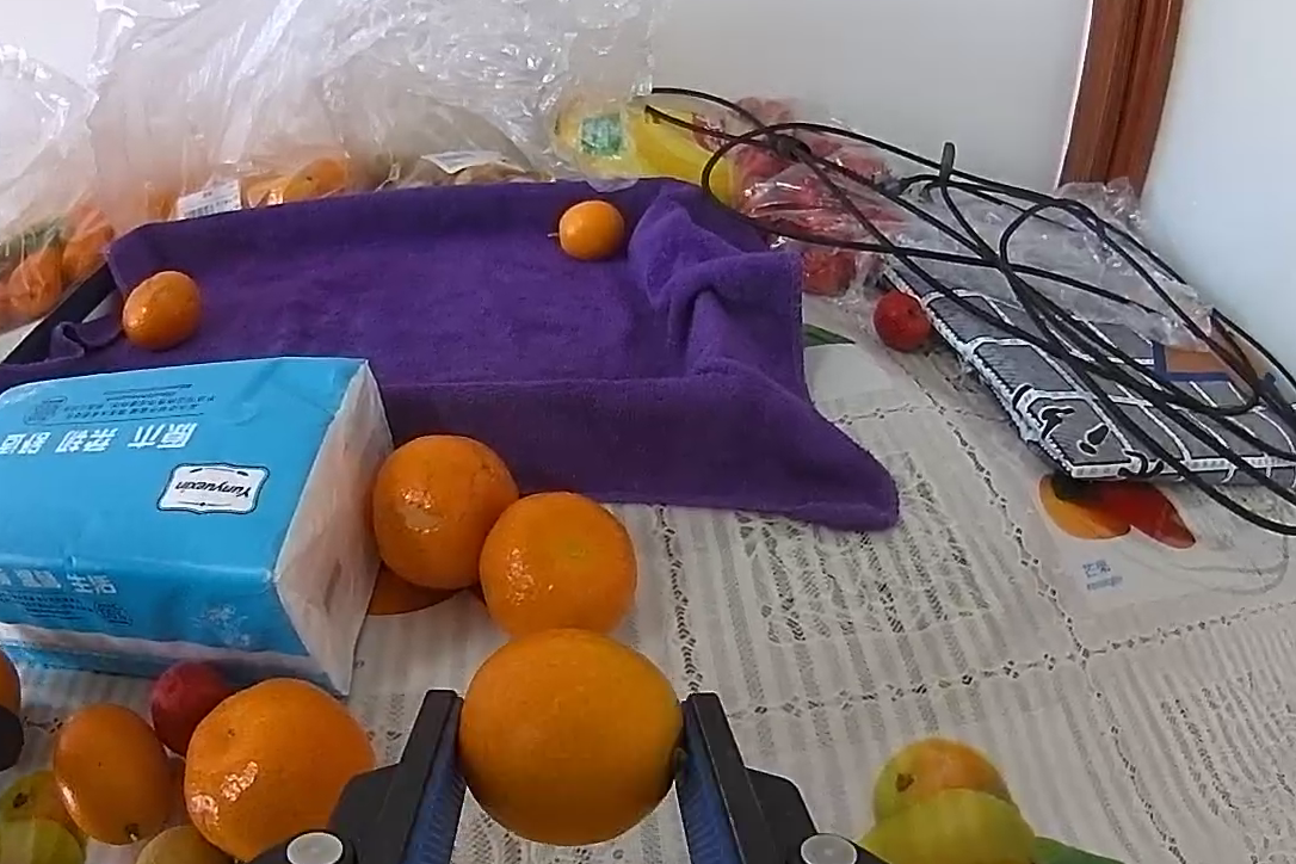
Prompt: Which side of the red fruit at column 189, row 692 would you tap to send it toward the middle of the picture, left or right?
A) left
B) right
Response: A)

Prompt: If they were matching objects, which would take up more pixels in this wrist-camera shot, the orange at column 567, row 724 or the red fruit at column 189, row 692?
A) the red fruit
B) the orange
Response: B)

Prompt: If the image were mirrored left to right before planning, on which side, right or left, would the red fruit at column 189, row 692 appear?
A) left
B) right
Response: B)

